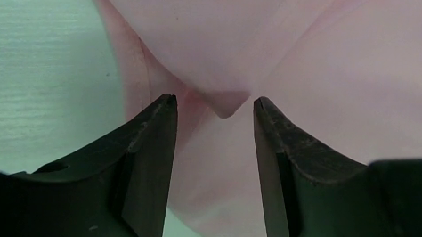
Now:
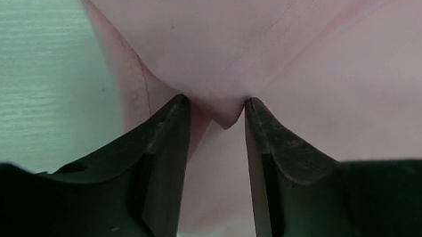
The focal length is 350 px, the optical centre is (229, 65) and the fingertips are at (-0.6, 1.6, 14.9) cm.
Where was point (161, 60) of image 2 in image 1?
[166, 50]
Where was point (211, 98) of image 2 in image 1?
[210, 90]
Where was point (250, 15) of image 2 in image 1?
[245, 8]
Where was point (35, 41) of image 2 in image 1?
[45, 26]
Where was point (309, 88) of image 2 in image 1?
[301, 80]
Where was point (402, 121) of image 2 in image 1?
[389, 114]
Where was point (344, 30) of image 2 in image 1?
[333, 25]
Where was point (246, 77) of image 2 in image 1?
[244, 70]
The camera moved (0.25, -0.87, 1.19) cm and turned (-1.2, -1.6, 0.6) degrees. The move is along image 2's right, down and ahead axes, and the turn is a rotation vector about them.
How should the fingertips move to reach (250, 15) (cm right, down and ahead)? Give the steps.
Same point in image 1: (245, 8)
Lens distortion: small
Without the rotation = (245, 8) rotated by (1.2, 1.6, -0.6) degrees = (254, 0)
Shift in y = 0 − 15 = -15 px
Pixels from centre = 0 − 65 = -65 px
Depth = (focal length × move down − pixels from centre × move ahead) / shift = (350 × (-0.87) − (-65) × 1.19) / (-15) = (-304.5 − (-77.35)) / (-15) = -227.15 / (-15) = 15.1 cm
Right of the camera = (x − centre x) × depth / focal length = (250 − 229) × 15.1 / 350 = 0.9 cm
Down from the camera = (y − centre y) × depth / focal length = (15 − 65) × 15.1 / 350 = -2.2 cm
From the fingertips = (right, down, depth) − fingertips = (0.9, -2.2, 15.1) − (-0.6, 1.6, 14.9) = (1.5, -3.8, 0.2) cm
Is that point where the fingertips would close? no
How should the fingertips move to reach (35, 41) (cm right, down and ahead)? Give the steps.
Same point in image 1: (45, 26)
Lens distortion: small
Without the rotation = (45, 26) rotated by (1.2, 1.6, -0.6) degrees = (56, 21)
Shift in x = 56 − 35 = 21 px
Pixels from centre = 56 − 229 = -173 px
Depth = (focal length × move right − pixels from centre × move ahead) / shift = (350 × 0.25 − (-173) × 1.19) / 21 = (87.5 − (-205.87)) / 21 = 293.37 / 21 = 14.0 cm
Right of the camera = (x − centre x) × depth / focal length = (35 − 229) × 14.0 / 350 = -7.8 cm
Down from the camera = (y − centre y) × depth / focal length = (41 − 65) × 14.0 / 350 = -1.0 cm
From the fingertips = (right, down, depth) − fingertips = (-7.8, -1.0, 14.0) − (-0.6, 1.6, 14.9) = (-7.2, -2.6, -0.9) cm
Is that point where the fingertips would close? no
